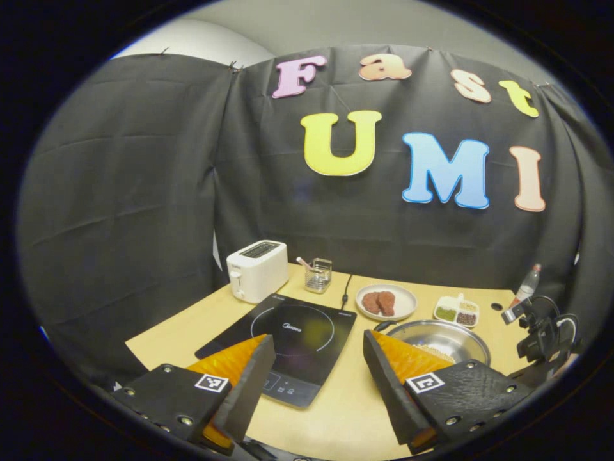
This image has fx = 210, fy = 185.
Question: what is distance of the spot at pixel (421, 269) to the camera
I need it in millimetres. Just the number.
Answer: 752

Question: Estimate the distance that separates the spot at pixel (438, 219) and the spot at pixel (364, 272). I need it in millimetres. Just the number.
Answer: 411

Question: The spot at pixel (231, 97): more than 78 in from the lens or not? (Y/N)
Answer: N.

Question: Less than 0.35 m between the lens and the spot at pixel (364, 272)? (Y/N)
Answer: N.

